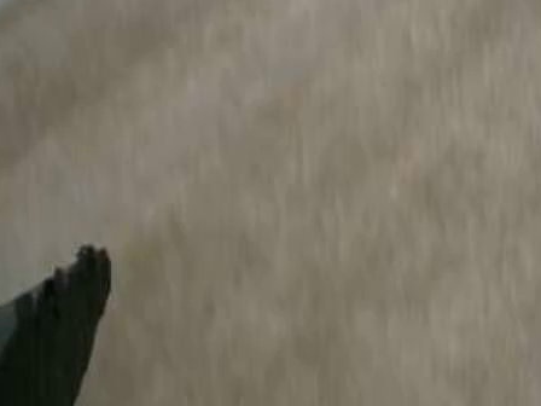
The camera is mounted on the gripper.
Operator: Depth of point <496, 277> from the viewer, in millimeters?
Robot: It's 332 millimeters away.
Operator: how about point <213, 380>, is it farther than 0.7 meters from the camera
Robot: no
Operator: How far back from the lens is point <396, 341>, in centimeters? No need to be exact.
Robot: 32 centimeters or so.
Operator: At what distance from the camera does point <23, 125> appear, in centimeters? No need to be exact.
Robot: It's 46 centimeters away.
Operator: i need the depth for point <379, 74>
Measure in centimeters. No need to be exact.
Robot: I'd say 44 centimeters.
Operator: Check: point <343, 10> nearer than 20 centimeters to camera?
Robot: no
